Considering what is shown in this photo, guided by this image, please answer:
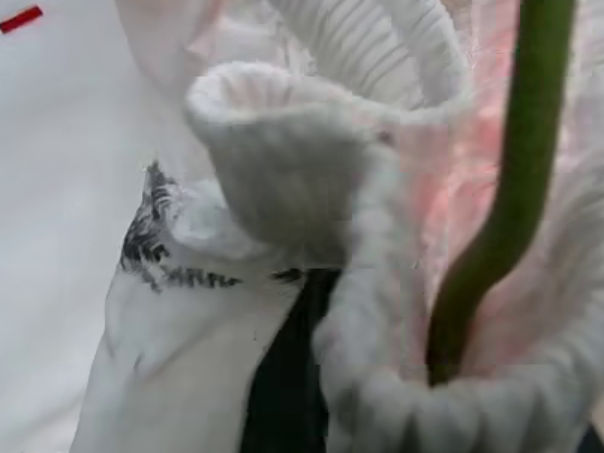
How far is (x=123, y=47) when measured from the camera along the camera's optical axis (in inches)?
7.15

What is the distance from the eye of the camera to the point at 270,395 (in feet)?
0.26

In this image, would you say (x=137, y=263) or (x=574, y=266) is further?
(x=137, y=263)

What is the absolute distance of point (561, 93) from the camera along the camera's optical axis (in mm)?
75

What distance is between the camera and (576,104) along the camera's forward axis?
0.10 m

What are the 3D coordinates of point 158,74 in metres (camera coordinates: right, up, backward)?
(-0.042, 0.044, -0.177)

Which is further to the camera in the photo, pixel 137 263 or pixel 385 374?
pixel 137 263

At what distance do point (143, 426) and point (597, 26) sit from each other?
0.12 m

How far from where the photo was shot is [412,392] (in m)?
0.07

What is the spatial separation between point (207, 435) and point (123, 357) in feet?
0.09

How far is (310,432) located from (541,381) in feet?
0.10

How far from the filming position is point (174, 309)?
0.13m

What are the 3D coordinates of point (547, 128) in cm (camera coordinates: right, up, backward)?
(3.2, 1.3, -7.6)

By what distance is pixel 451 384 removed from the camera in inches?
2.79

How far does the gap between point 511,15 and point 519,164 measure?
0.04 meters

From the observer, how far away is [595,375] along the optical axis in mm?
69

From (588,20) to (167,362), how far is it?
107 millimetres

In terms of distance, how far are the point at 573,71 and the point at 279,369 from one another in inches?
2.71

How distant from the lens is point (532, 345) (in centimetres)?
7.7

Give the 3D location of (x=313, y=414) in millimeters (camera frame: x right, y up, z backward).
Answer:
(2, -25, -78)
